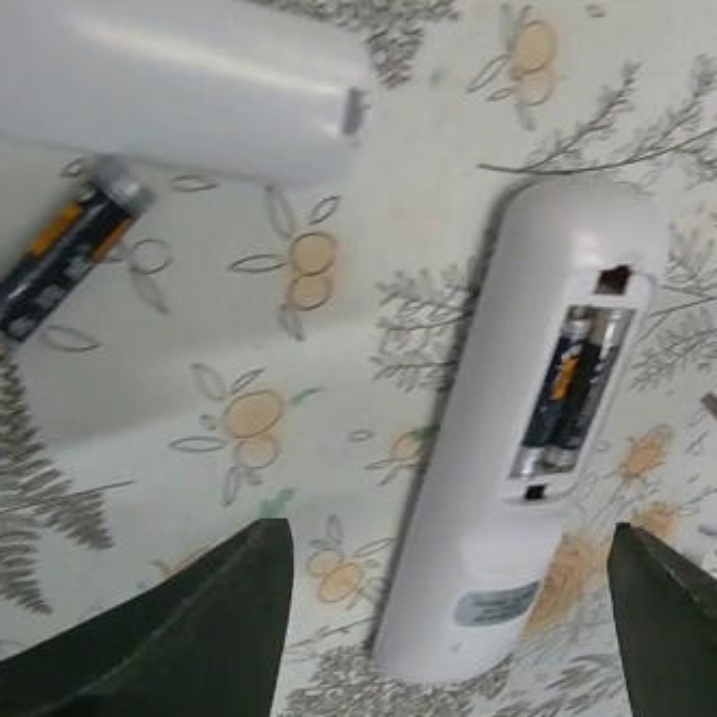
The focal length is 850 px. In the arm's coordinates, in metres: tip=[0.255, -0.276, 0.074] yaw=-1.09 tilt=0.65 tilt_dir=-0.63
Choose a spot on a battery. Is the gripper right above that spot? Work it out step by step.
Battery: pixel (113, 199)
Going straight down, the gripper lands at: (312, 404)
Gap right in the image: about -0.034 m
Gap up in the image: about 0.055 m
Image right, in the arm's axes = (cos(yaw), sin(yaw)) = (cos(-1.09), sin(-1.09)) = (0.462, -0.887)
Image up, in the arm's axes = (-sin(yaw), cos(yaw)) = (0.887, 0.462)
Move = gap right * image right + gap up * image up = -0.034 * (0.462, -0.887) + 0.055 * (0.887, 0.462) = (0.033, 0.056) m
New position = tip + move = (0.255, -0.276) + (0.033, 0.056) = (0.288, -0.220) m
Distance to move = sqrt(0.033^2 + 0.056^2) = 0.065 m
Lined up (within 0.02 m)? 0.065 >= 0.02, so no
